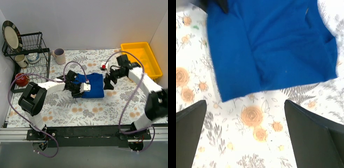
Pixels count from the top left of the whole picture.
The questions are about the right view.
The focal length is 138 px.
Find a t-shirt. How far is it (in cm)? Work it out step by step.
Location: (274, 45)
Endpoints: (210, 53), (327, 30)
Span in pixels = √((327 - 210)² + (53 - 30)²) = 119 px
Physical span ≈ 22.2 cm
Distance = focal length × physical span / span in pixels = 138 × 22.2 / 119 = 25.7 cm
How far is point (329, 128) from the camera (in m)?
0.074
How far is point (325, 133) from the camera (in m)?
0.072
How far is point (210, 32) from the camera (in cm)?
24.2
